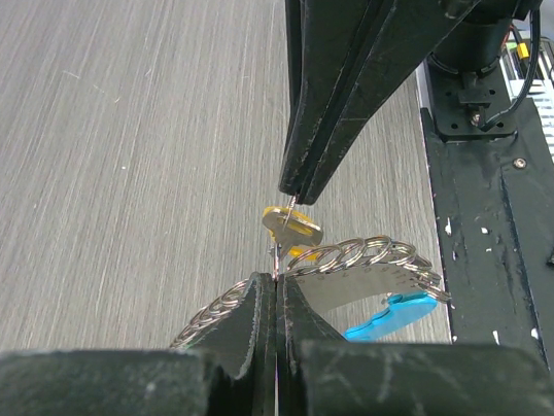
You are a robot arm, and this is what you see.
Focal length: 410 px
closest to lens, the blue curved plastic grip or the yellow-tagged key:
The yellow-tagged key.
